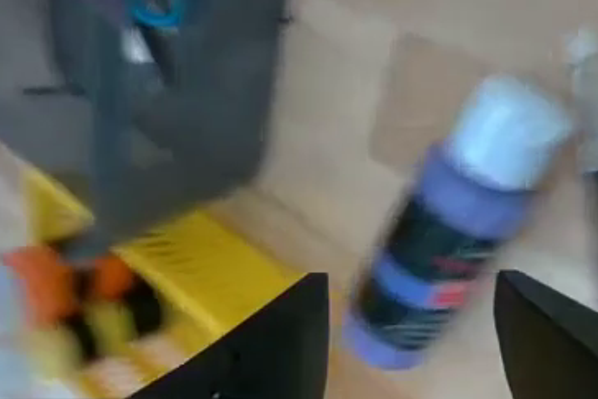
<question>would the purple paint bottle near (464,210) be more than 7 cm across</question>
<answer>No</answer>
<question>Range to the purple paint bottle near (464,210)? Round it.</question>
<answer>15 cm, roughly.</answer>
